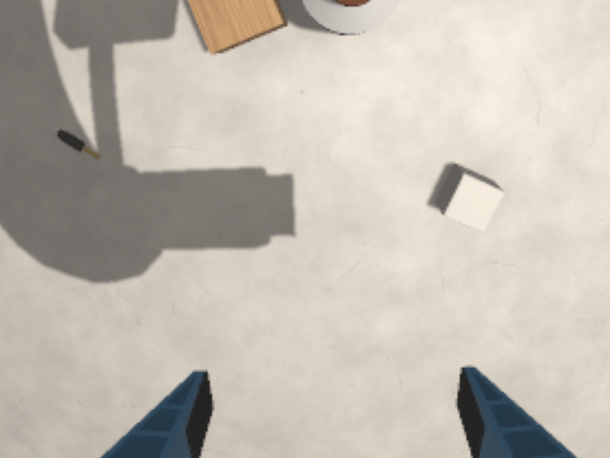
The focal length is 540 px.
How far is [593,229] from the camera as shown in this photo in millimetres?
428

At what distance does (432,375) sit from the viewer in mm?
487

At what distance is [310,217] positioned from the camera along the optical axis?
44.0cm

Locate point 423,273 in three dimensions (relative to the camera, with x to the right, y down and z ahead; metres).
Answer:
(0.101, 0.037, 0.451)

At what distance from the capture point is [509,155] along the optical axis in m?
0.412

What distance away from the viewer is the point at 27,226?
455mm

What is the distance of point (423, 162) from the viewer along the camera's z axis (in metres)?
0.419

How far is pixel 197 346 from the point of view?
0.488 m

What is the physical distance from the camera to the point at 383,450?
0.522 m

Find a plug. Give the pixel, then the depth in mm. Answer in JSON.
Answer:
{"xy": [76, 142], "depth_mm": 418}

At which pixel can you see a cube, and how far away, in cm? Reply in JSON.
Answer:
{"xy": [469, 198], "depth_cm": 38.9}
